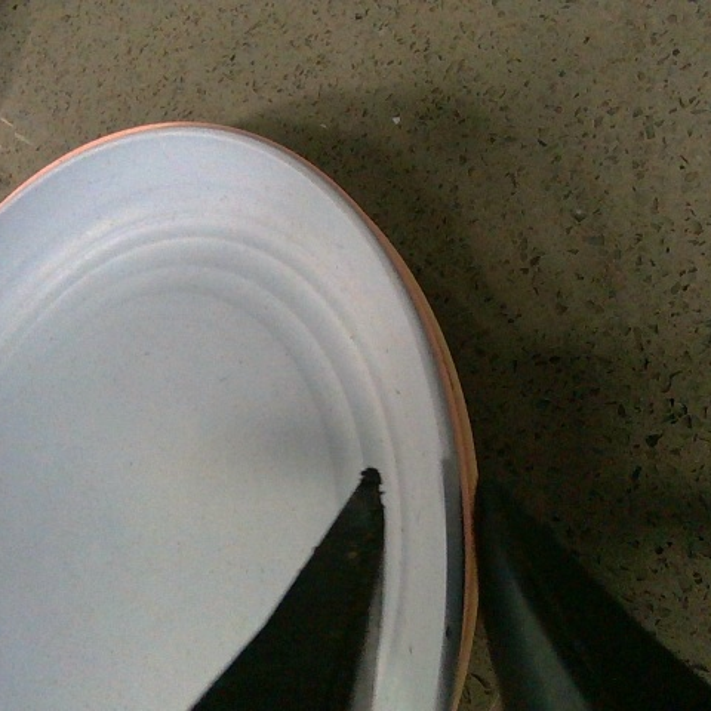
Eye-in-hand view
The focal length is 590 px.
Q: How far past the fingertips, in the pointing direction, is the pink plate located at 445,371?
A: 0.020 m.
Q: What's the vertical misalignment between the gripper heading and the pink plate located at 445,371, seen in the wrist cam?
A: 0.012 m up.
Q: how much left or right till im lined up with the pink plate located at 445,371
A: 0.007 m right.
